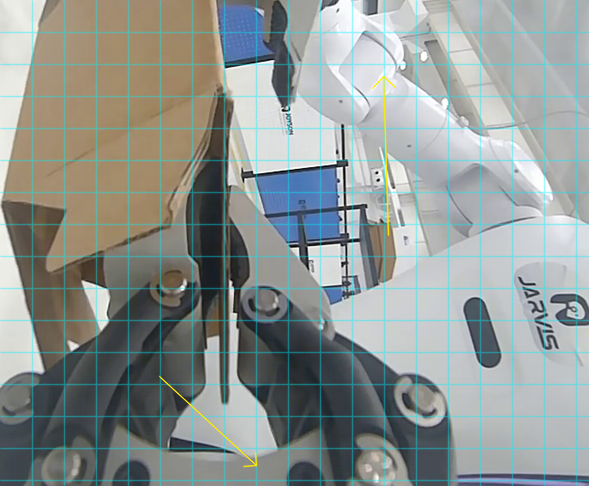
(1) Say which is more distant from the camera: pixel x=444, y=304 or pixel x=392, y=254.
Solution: pixel x=392, y=254
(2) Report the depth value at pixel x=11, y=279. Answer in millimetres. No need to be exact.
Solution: 299 mm
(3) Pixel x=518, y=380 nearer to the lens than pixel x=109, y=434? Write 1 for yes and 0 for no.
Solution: 0
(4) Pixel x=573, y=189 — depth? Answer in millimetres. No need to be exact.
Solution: 4712 mm
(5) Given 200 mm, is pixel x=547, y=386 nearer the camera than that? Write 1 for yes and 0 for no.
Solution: 0
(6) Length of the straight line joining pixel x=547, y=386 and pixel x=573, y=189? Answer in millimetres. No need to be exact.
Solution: 5151 mm
